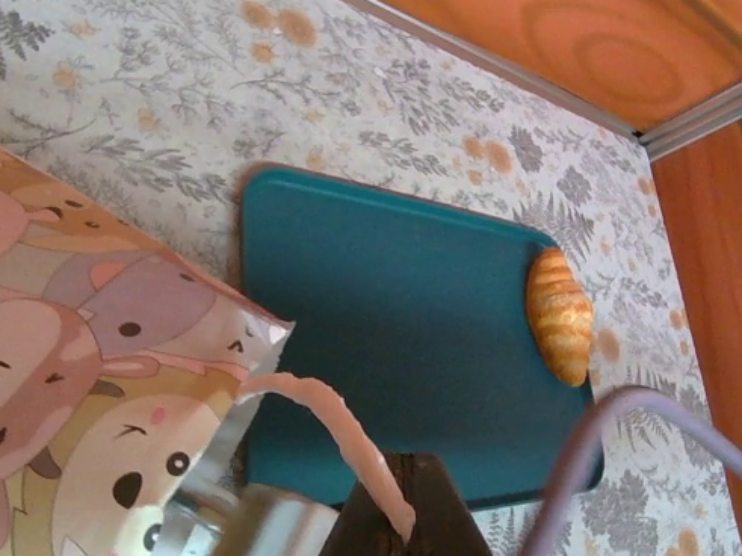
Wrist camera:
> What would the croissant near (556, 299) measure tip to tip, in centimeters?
Roughly 12.9 cm.
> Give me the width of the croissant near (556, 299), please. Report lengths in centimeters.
It measures about 6.3 cm.
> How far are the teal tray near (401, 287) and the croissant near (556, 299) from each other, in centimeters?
~16.8 cm
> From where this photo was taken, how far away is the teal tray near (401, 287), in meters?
That's 0.512 m.
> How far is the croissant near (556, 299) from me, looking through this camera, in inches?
22.7 in or so.
